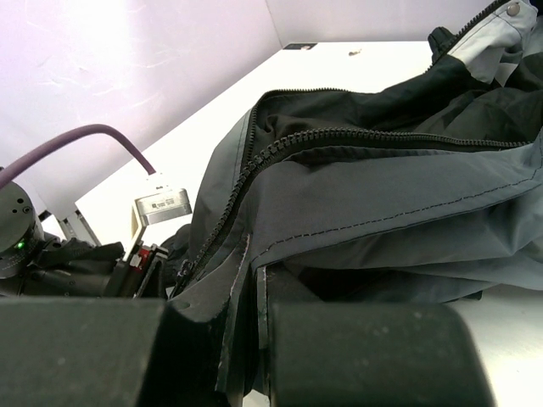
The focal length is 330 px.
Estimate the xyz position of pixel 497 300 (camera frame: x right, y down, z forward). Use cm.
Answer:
(19.2, 7.8, 28.0)

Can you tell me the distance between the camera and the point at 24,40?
604mm

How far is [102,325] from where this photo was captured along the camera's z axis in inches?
1.30

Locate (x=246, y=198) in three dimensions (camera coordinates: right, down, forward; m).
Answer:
(-0.012, -0.005, 0.154)

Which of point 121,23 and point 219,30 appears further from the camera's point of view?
point 219,30

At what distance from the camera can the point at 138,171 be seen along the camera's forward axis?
0.714m

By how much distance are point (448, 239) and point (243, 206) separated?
118mm

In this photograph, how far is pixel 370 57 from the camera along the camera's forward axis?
0.691m

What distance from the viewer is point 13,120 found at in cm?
63.3

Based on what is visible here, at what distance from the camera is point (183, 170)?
0.644 meters

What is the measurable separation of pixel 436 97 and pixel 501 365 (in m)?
0.253

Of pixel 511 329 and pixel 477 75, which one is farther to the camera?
pixel 477 75

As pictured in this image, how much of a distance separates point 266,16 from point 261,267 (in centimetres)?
96.7

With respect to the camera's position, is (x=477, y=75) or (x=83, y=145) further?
(x=83, y=145)

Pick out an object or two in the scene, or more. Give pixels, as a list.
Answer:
- fabric (288, 208)
- zipper teeth (338, 132)

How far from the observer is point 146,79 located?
76.2 cm

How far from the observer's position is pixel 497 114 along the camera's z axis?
267 millimetres

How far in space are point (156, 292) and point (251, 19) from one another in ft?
2.718
